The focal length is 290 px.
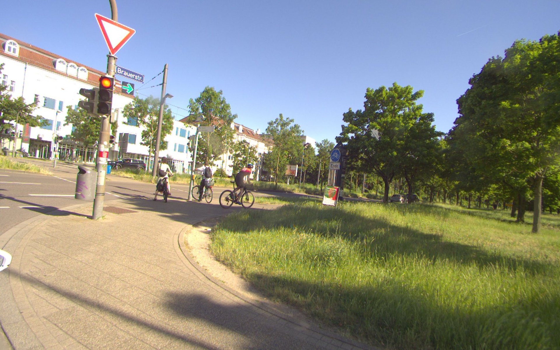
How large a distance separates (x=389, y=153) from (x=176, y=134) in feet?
167

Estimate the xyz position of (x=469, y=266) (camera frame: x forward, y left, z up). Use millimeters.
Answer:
(5239, -3498, -1616)

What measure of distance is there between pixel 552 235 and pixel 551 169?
4.06 m

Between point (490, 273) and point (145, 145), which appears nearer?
point (490, 273)

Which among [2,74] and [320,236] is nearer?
[320,236]

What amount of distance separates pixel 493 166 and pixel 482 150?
185 cm

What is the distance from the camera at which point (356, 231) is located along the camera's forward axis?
8.01 m

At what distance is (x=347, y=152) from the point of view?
82.7ft

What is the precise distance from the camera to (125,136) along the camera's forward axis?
44.5 meters

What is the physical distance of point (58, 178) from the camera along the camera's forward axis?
15.4 meters

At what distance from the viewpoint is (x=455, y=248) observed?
7484 millimetres

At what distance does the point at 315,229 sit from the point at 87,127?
42.3 m

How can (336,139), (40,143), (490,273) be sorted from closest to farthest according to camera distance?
(490,273), (336,139), (40,143)

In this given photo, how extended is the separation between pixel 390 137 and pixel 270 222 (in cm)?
1996

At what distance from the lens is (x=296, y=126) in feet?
111

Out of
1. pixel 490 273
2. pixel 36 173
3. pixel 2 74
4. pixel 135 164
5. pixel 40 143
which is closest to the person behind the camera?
pixel 490 273

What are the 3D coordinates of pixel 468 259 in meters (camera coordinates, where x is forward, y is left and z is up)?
(6.61, -4.38, -1.89)

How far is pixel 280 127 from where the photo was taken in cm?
3432

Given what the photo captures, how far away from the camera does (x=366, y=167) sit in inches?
1163

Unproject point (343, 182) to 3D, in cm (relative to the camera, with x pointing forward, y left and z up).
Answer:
(2529, -560, -63)

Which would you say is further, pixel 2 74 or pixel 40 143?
pixel 40 143

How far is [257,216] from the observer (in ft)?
30.2

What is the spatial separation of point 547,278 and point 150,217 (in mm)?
8238
